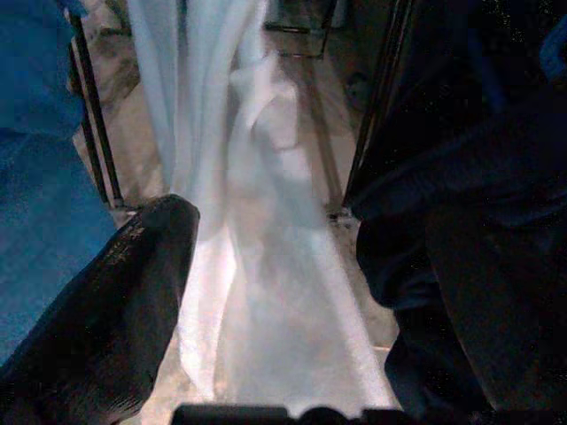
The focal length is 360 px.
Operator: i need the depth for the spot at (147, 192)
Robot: Roughly 0.842 m.
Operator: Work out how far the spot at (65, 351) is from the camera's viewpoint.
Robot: 0.054 m from the camera.
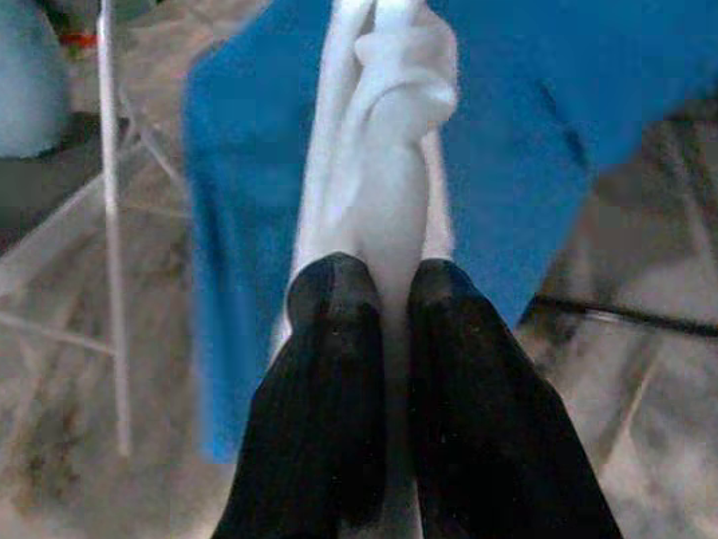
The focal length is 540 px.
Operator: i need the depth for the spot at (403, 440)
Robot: Roughly 0.076 m.
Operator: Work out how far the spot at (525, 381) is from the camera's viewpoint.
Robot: 0.064 m from the camera.
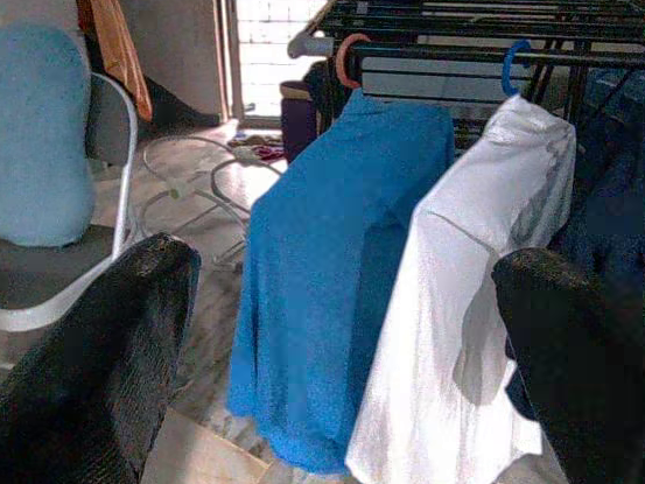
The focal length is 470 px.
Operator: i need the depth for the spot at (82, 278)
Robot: Roughly 0.869 m.
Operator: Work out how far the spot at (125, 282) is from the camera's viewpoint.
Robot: 0.078 m from the camera.
